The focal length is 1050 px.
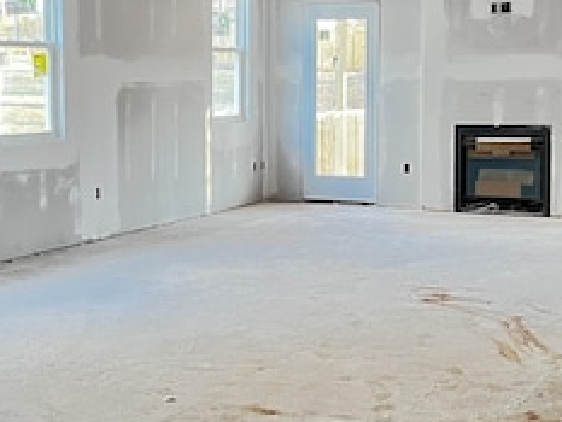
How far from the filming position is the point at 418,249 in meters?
7.81

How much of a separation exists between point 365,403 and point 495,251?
376 centimetres

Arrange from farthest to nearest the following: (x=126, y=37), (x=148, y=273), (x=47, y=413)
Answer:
(x=126, y=37), (x=148, y=273), (x=47, y=413)

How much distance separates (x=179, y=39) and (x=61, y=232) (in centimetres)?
227

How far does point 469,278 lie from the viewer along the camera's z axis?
21.9 feet

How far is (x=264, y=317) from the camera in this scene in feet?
18.5

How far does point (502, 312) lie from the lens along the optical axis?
5.75 metres

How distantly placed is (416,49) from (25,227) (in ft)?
14.6

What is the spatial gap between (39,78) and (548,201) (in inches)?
191

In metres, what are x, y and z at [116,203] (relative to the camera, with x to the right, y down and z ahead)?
(-1.34, -0.06, 8.48)

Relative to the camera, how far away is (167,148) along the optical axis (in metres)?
9.14

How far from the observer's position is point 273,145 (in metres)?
10.9

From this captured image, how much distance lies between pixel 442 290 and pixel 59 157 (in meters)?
3.10

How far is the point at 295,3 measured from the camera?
34.9 feet

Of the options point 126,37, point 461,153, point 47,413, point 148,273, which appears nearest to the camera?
point 47,413

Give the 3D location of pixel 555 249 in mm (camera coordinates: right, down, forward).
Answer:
(1991, 276, 7809)

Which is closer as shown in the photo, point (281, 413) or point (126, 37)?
point (281, 413)

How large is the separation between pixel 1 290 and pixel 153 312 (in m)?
1.14

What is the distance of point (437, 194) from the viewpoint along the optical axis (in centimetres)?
1020

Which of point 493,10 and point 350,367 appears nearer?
point 350,367

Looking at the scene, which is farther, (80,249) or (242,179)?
(242,179)

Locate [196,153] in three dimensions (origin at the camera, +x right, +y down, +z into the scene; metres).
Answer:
(-0.78, -0.53, 9.58)

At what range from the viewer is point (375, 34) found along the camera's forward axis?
10345mm
